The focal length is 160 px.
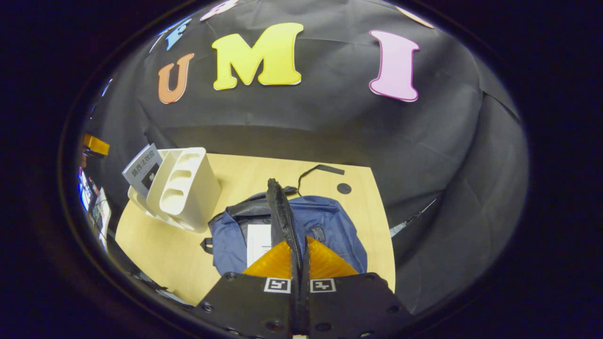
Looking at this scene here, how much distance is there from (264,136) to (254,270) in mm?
575

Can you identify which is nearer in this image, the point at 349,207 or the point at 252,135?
the point at 349,207

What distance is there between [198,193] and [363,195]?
0.544 m

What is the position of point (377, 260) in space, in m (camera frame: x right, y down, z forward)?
(0.222, 0.243, 0.345)

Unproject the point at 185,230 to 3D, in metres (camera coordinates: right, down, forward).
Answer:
(-0.381, 0.178, 0.397)

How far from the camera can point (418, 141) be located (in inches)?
17.62

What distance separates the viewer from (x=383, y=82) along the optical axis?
31.6cm

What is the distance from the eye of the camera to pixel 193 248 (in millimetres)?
354

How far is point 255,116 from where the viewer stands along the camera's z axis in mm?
514

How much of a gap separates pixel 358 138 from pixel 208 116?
628 millimetres

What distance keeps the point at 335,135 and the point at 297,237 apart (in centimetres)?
48.9

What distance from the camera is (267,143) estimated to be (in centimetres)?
60.6

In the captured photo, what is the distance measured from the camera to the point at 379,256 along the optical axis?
352mm

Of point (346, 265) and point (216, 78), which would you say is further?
point (216, 78)

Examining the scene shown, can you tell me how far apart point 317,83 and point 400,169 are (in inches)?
20.01

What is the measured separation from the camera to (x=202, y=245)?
363 millimetres

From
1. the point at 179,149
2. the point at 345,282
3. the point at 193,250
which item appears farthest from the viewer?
the point at 179,149

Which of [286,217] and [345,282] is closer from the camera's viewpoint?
[345,282]

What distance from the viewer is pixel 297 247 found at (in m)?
0.117

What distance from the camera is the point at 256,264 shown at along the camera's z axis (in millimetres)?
91

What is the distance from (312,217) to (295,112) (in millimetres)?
388

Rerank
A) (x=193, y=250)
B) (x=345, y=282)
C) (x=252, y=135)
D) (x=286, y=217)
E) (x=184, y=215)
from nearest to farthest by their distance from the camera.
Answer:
(x=345, y=282) < (x=286, y=217) < (x=184, y=215) < (x=193, y=250) < (x=252, y=135)

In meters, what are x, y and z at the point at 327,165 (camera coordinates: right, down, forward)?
(0.122, -0.091, 0.645)
